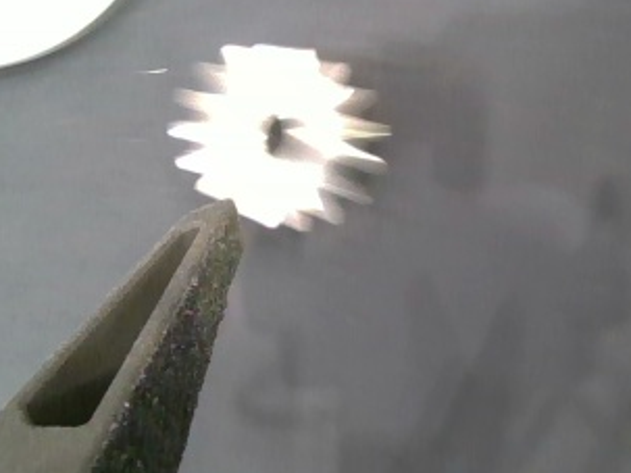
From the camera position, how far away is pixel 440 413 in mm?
235

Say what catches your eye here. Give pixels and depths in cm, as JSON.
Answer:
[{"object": "larger gear", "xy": [275, 138], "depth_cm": 19.7}]

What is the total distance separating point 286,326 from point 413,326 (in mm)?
43

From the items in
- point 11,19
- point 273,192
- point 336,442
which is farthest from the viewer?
point 336,442

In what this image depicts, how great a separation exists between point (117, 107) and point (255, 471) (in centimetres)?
13.4

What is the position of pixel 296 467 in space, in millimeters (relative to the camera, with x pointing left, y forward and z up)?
(6, 247, -84)

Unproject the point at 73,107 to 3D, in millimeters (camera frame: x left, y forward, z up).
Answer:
(74, 231, 41)

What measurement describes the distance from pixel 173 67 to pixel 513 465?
178mm

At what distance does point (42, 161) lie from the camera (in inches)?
9.30

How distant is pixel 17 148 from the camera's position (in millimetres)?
237

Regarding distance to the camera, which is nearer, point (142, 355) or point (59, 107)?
point (142, 355)

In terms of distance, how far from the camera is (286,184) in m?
0.20

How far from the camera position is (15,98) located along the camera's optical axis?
233 mm

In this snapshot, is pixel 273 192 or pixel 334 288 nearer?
pixel 273 192

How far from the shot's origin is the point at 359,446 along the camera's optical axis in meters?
0.24

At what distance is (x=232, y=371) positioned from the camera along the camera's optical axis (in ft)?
0.80

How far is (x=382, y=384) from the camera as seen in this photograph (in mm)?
236

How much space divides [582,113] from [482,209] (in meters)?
0.04
